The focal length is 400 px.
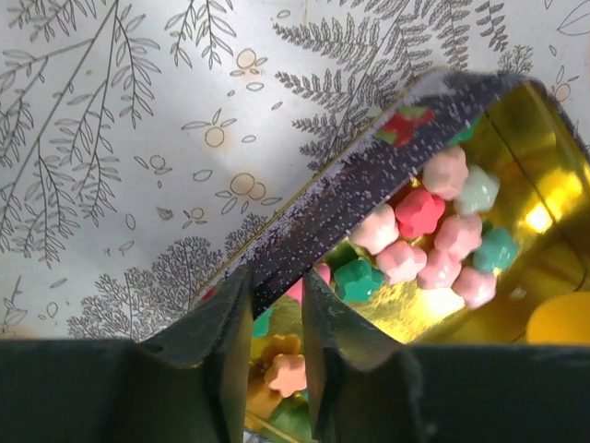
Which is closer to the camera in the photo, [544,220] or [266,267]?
[266,267]

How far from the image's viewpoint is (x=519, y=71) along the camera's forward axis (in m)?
0.18

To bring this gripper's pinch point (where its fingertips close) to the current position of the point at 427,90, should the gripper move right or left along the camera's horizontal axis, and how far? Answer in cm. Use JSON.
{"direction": "right", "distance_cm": 5.9}

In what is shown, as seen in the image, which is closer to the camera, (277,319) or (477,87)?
(477,87)

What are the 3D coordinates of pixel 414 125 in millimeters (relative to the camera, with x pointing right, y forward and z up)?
(44, 149, 36)

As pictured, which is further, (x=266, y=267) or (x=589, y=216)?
(x=589, y=216)

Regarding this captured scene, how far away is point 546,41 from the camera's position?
0.592ft

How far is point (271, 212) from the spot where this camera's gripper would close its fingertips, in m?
0.04

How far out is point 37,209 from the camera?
0.539ft

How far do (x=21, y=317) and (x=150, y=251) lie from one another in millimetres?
70

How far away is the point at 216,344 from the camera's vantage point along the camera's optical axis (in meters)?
0.07

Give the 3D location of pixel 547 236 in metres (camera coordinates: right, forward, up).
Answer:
(0.138, 0.219, -0.008)

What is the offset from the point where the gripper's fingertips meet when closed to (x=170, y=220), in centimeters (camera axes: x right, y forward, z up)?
(-5.1, 2.9, 2.1)

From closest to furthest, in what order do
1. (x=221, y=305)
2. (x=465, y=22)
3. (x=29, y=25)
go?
1. (x=221, y=305)
2. (x=29, y=25)
3. (x=465, y=22)

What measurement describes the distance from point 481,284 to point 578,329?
0.04 metres

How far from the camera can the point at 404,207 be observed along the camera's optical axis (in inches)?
7.06

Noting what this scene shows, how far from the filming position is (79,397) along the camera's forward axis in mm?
31

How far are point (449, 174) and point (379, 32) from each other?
6.6cm

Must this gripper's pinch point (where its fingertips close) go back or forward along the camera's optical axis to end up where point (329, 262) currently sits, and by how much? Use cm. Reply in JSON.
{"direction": "forward", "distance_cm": 4.2}

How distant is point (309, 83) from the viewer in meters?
0.17

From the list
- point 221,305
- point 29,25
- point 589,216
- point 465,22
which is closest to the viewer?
point 221,305

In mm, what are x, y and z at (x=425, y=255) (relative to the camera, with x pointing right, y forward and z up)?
(64, 197, -17)

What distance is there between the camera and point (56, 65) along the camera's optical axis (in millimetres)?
145

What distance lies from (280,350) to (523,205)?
14.9 centimetres

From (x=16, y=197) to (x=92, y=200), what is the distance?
0.03m

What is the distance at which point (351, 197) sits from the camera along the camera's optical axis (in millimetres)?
142

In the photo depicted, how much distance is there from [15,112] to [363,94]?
140 millimetres
